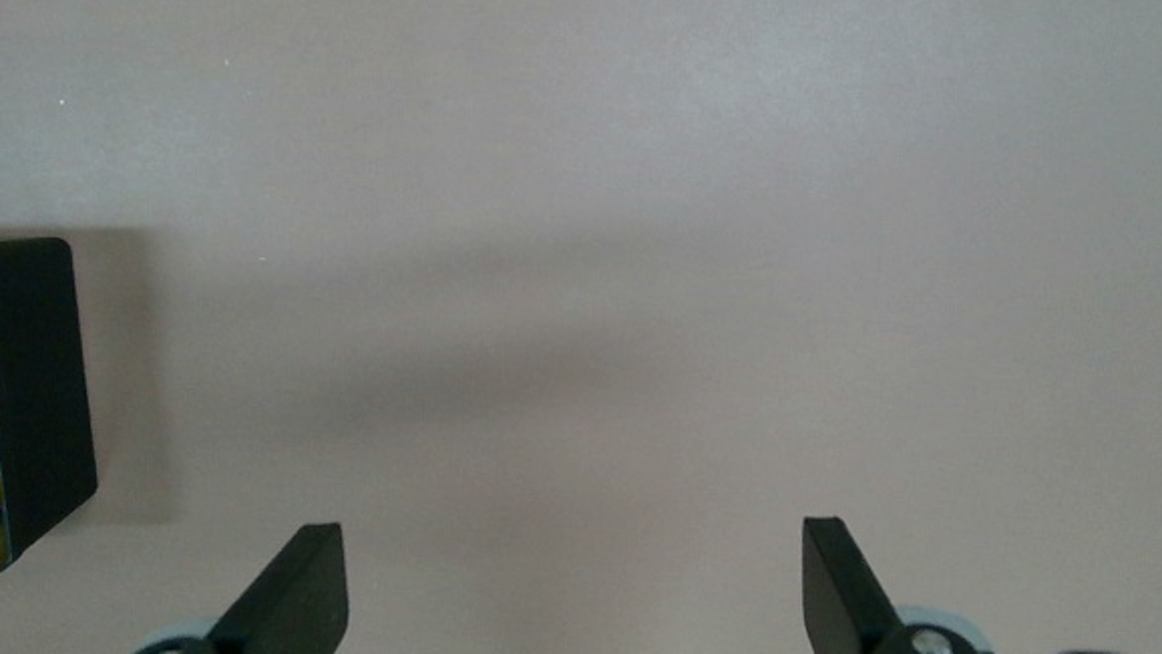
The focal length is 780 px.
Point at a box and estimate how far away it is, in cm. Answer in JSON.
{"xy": [31, 379], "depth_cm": 58.3}
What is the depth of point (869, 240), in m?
0.601
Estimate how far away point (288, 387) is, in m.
0.639
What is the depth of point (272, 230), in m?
0.620
